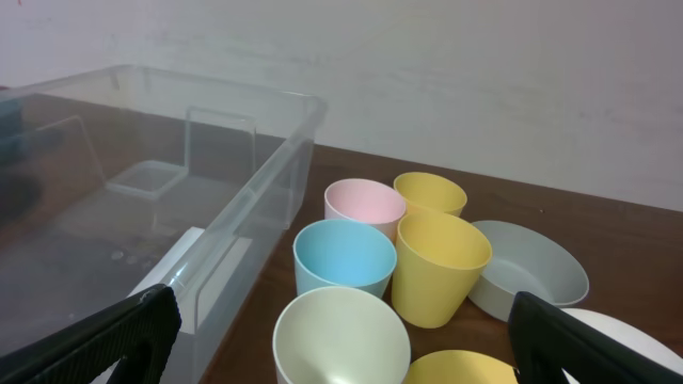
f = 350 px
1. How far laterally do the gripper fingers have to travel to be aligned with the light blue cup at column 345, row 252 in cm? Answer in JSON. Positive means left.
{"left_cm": -0.5}
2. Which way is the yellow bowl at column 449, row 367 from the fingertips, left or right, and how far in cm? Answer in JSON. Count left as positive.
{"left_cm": -7.4}
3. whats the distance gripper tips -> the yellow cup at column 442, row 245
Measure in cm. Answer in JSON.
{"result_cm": 24.8}
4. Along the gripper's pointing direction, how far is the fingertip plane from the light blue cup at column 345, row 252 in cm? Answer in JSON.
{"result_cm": 17.6}
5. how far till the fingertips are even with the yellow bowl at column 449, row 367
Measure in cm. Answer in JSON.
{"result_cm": 8.9}
